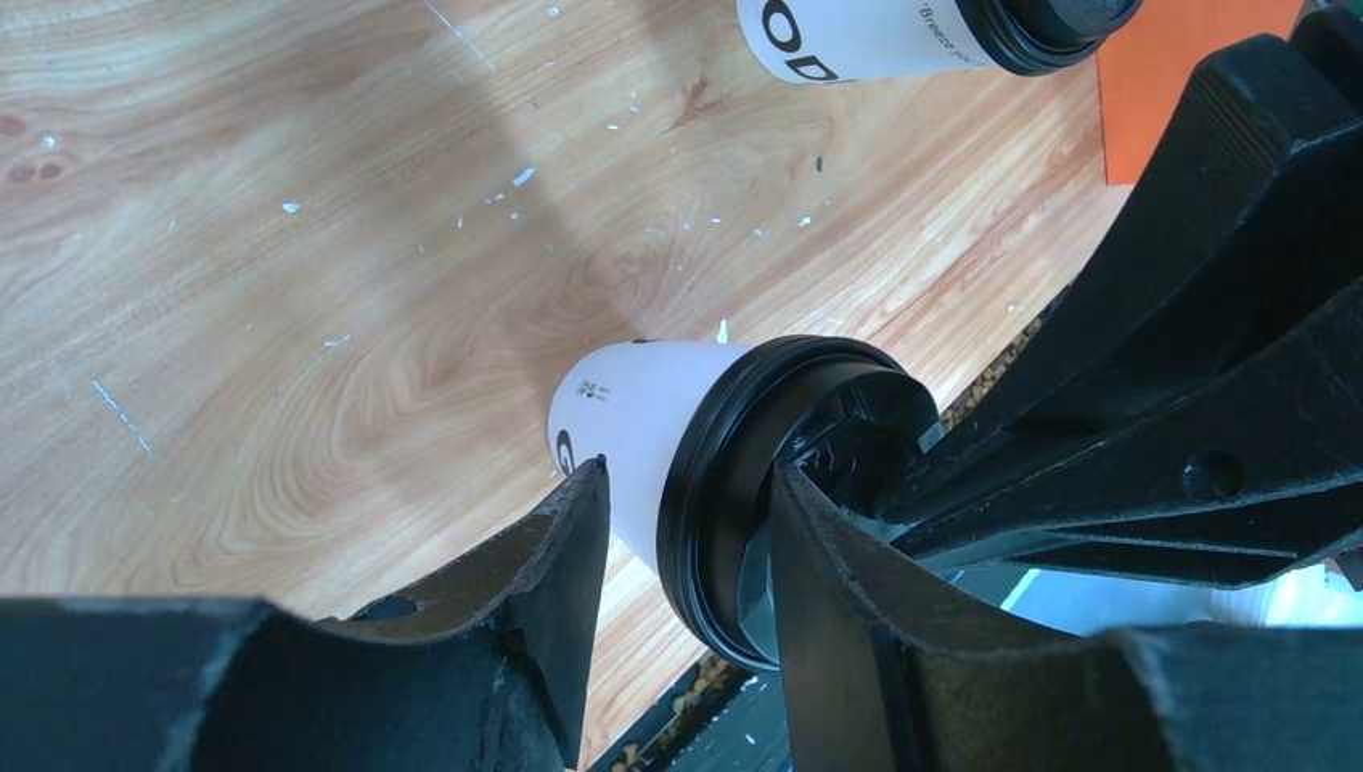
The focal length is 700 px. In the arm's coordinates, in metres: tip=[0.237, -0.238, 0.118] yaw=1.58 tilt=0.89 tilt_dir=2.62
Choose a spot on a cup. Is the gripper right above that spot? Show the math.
Cup: at (825, 41)
Spot straight below the gripper: (683, 472)
Error right in the image ≈ 0.096 m
Error up in the image ≈ 0.123 m
Image right, in the arm's axes = (cos(yaw), sin(yaw)) = (cos(1.58), sin(1.58)) = (-0.009, 1.000)
Image up, in the arm's axes = (-sin(yaw), cos(yaw)) = (-1.000, -0.009)
Move = error right × image right + error up × image up = 0.096 × (-0.009, 1.000) + 0.123 × (-1.000, -0.009) = (-0.124, 0.095) m
Target = tip + move = (0.237, -0.238) + (-0.124, 0.095) = (0.113, -0.143) m
Length of the move = √((-0.124)² + 0.095²) = 0.156 m
Lined up (within 0.02 m)? 0.156 ≥ 0.02, so no
